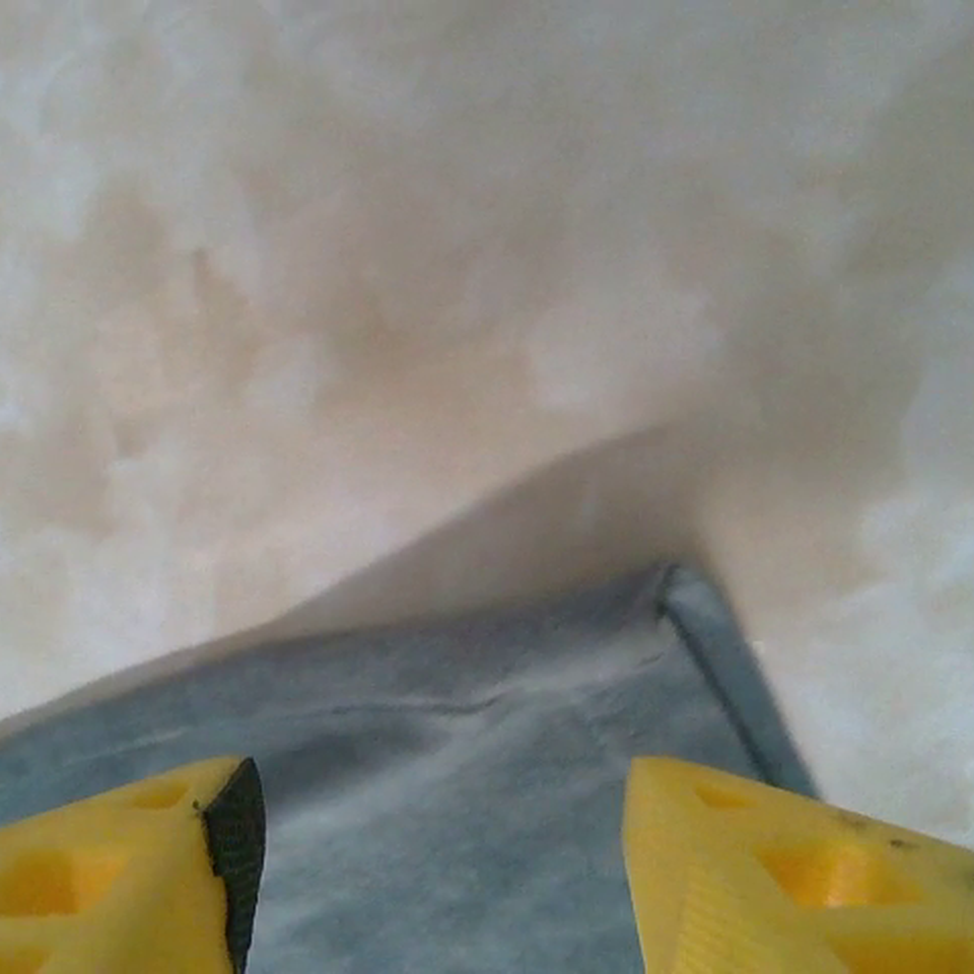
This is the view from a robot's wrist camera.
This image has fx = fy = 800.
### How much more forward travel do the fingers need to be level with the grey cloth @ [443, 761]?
4.1 cm

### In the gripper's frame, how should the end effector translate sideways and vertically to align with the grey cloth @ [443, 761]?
right by 0.1 cm, then down by 3.4 cm

